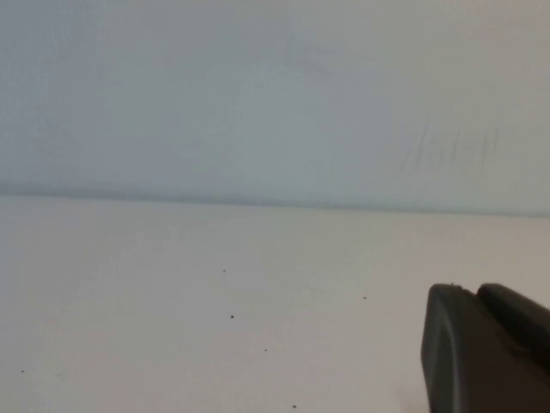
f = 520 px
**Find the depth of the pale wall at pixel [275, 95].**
I'd say 72.7 cm.

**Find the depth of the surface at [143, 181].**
I'd say 79.8 cm.

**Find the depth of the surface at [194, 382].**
I'd say 44.4 cm.

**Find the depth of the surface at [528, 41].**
I'd say 69.0 cm.

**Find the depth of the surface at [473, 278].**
I'd say 62.5 cm.

